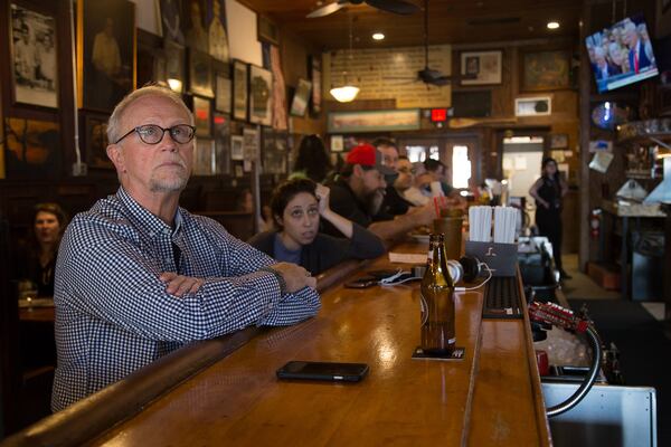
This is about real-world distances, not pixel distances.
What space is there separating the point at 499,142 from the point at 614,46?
4.03m

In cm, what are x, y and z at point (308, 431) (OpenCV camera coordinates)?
(-4, 33, 113)

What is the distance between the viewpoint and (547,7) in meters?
10.2

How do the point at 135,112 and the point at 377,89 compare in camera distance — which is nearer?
the point at 135,112

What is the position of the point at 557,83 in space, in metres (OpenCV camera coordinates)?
(3.85, -2.44, 12.38)

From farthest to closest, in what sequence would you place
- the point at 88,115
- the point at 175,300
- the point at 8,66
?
the point at 88,115, the point at 8,66, the point at 175,300

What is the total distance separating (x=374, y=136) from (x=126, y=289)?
12030 millimetres

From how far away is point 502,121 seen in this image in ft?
41.5

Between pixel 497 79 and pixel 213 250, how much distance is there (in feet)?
36.8

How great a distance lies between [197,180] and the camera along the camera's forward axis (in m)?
8.02

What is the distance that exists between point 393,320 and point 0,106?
3.94m

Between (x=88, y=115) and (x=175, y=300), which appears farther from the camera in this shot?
(x=88, y=115)

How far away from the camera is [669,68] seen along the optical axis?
27.8 feet

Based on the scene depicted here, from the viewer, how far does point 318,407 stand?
1246 mm

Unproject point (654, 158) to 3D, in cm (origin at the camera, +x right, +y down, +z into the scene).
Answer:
(363, -74, 811)

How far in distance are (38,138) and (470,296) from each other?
4079 millimetres

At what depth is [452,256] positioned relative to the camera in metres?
3.05

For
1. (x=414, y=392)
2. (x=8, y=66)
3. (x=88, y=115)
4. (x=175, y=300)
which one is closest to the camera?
(x=414, y=392)

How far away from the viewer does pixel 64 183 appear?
5.61m

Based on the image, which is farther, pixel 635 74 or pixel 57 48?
pixel 635 74

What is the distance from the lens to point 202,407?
126cm

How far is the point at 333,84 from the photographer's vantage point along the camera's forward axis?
13.3 meters

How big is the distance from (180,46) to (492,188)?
3578mm
